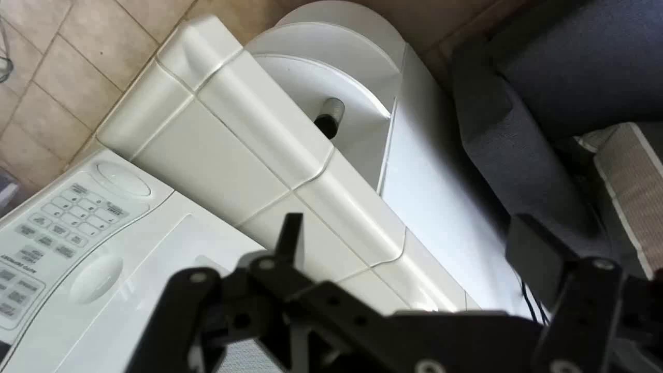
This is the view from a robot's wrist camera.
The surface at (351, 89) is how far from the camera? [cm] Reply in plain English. I'd say 70.7 cm.
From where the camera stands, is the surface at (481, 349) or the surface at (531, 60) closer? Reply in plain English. The surface at (481, 349) is closer.
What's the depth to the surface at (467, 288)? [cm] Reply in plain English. 64.4 cm.
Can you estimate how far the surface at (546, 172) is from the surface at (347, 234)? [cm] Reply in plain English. Around 45.7 cm.
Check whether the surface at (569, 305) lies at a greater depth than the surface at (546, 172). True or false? false
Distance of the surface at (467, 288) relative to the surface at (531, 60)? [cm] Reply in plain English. Best guess: 48.1 cm.
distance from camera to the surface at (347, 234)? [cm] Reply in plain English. It's roughly 49.1 cm from the lens.
